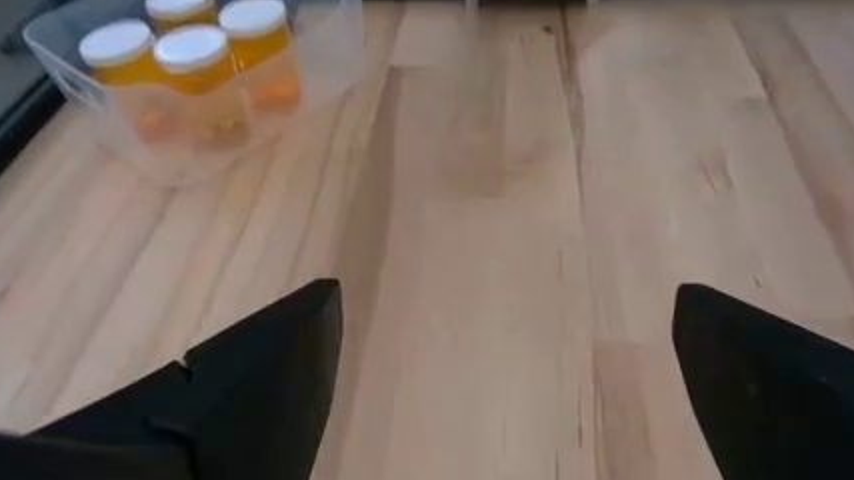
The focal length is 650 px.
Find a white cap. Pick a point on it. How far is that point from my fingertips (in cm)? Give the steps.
Where the fingertips would meet: pixel (522, 319), depth ≈ 11.0 cm
White cap: pixel (251, 17), depth ≈ 43.5 cm
Ahead = object depth - fingertip depth = 43.5 - 11.0 = 32.5 cm
Right of the fingertips ≈ -15.3 cm
Down from the fingertips ≈ -14.6 cm
Distance = √(ahead² + right² + down²) = √(32.5² + (-15.3)² + (-14.6)²) = 38.8 cm
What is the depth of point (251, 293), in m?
0.350
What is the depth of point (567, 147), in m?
0.428
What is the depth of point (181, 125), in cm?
39.0
